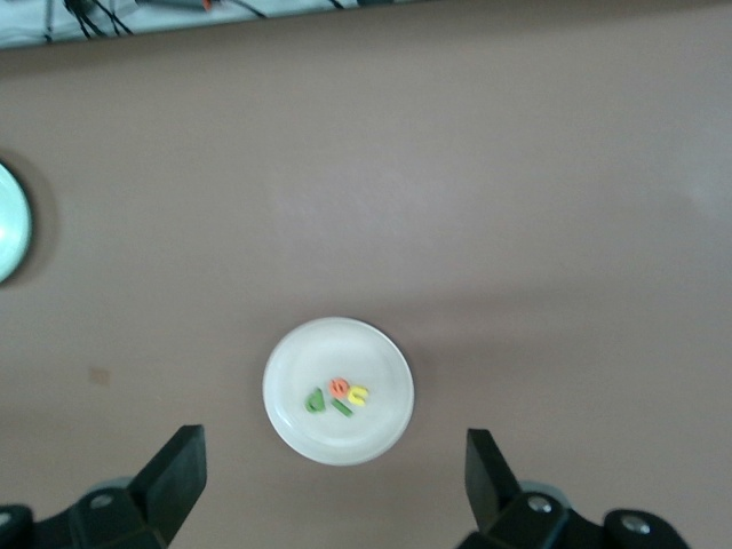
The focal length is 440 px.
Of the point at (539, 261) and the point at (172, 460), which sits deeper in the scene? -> point at (539, 261)
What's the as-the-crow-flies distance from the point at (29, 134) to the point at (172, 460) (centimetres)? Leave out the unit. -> 67.7
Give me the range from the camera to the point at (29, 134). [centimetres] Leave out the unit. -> 60.2
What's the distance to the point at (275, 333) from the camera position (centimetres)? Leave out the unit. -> 60.5
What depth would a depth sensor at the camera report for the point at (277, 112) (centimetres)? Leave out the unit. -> 58.2
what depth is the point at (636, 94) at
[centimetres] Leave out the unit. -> 55.7
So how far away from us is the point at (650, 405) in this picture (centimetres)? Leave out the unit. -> 58.5
